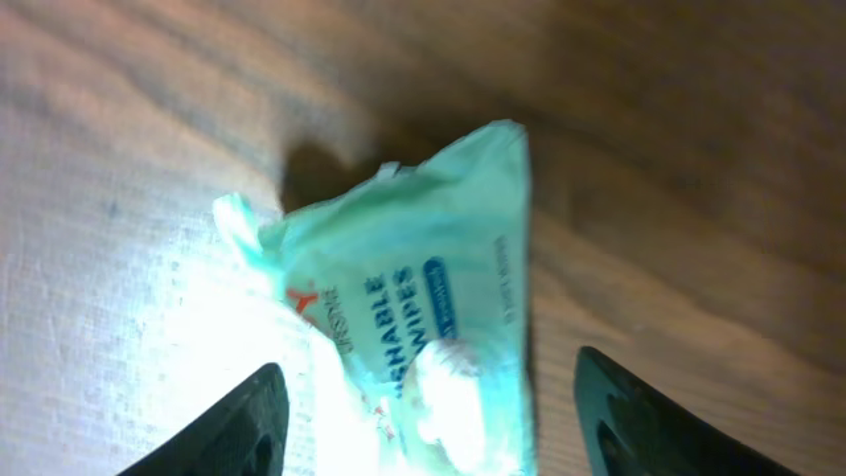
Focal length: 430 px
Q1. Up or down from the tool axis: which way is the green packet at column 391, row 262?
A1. Up

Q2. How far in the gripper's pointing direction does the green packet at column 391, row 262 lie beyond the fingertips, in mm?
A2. About 21 millimeters

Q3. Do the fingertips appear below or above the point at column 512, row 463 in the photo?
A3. Above

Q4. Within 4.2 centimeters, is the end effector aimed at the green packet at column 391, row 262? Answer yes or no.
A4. Yes

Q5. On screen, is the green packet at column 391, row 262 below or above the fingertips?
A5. Above

